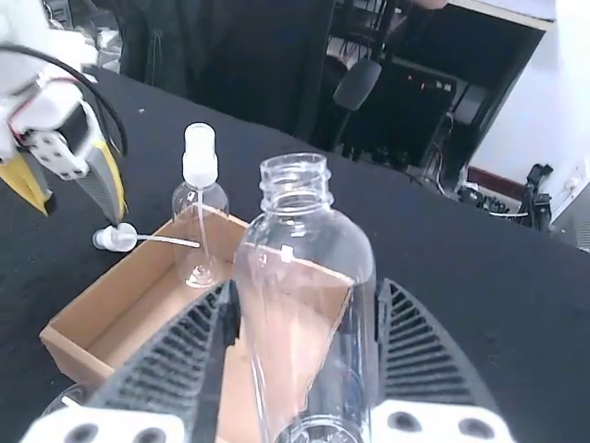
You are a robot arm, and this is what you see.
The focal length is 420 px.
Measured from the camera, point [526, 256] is 16.4 in away.
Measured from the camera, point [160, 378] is 3.6 in away.
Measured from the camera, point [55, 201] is 12.9 in away.
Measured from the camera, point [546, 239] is 17.3 in away.
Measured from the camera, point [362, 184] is 17.8 in away.
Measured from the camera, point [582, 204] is 45.7 in away.
